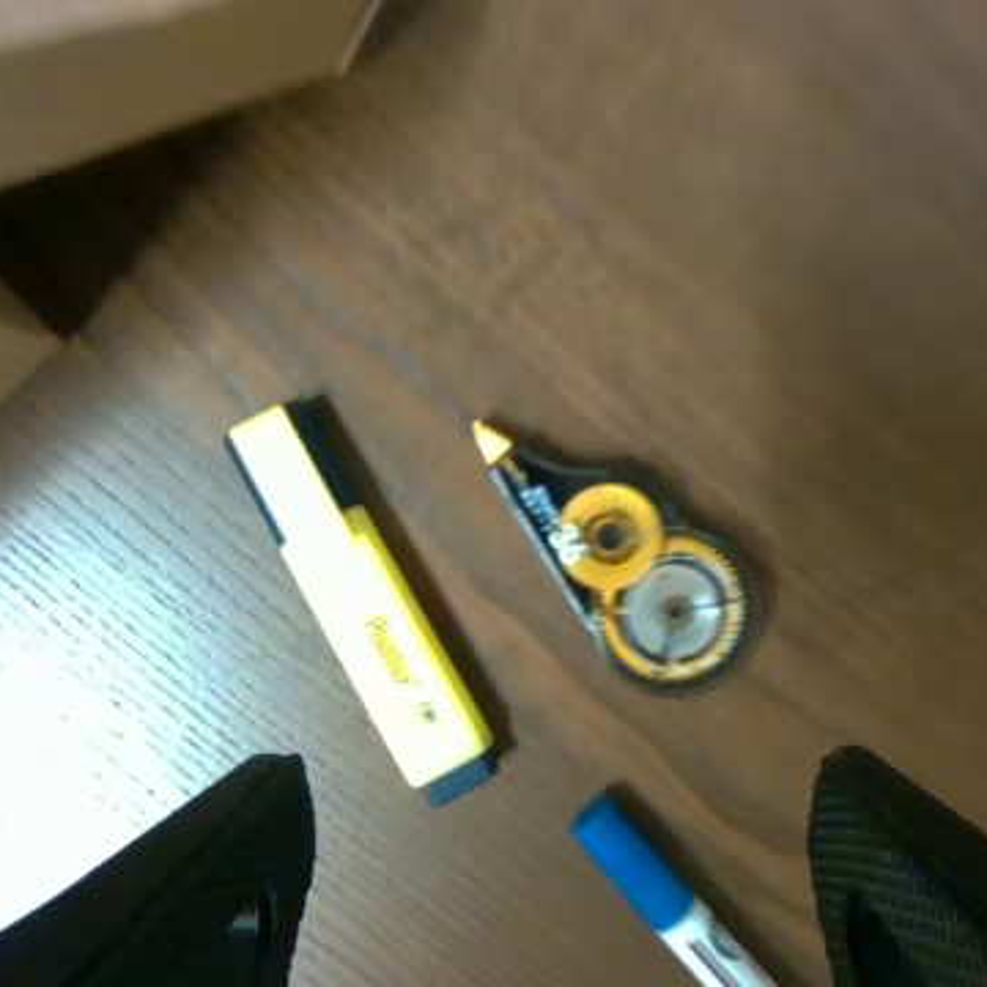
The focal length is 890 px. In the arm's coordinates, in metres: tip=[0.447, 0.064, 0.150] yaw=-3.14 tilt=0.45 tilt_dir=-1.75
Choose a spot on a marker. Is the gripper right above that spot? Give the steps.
Marker: pixel (675, 914)
Spot straight below the gripper: (507, 619)
Gap right in the picture ≈ 0.047 m
Gap up in the picture ≈ -0.080 m
Picture right, in the arm's axes = (cos(yaw), sin(yaw)) = (cos(-3.14), sin(-3.14)) = (-1.000, -0.002)
Picture up, in the arm's axes = (-sin(yaw), cos(yaw)) = (0.002, -1.000)
Move = gap right * picture right + gap up * picture up = 0.047 * (-1.000, -0.002) + (-0.080) * (0.002, -1.000) = (-0.047, 0.080) m
Goal = tip + move = (0.447, 0.064) + (-0.047, 0.080) = (0.400, 0.144) m
Length of the move = sqrt((-0.047)^2 + 0.080^2) = 0.093 m
Lined up (within 0.02 m)? 0.093 >= 0.02, so no
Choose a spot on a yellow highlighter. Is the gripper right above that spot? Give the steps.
Yellow highlighter: pixel (407, 684)
Spot straight below the gripper: (507, 619)
Gap right in the picture ≈ -0.027 m
Gap up in the picture ≈ -0.016 m
Picture right, in the arm's axes = (cos(yaw), sin(yaw)) = (cos(-3.14), sin(-3.14)) = (-1.000, -0.002)
Picture up, in the arm's axes = (-sin(yaw), cos(yaw)) = (0.002, -1.000)
Move = gap right * picture right + gap up * picture up = -0.027 * (-1.000, -0.002) + (-0.016) * (0.002, -1.000) = (0.027, 0.016) m
Goal = tip + move = (0.447, 0.064) + (0.027, 0.016) = (0.474, 0.080) m
Length of the move = sqrt(0.027^2 + 0.016^2) = 0.031 m
Lined up (within 0.02 m)? 0.031 >= 0.02, so no
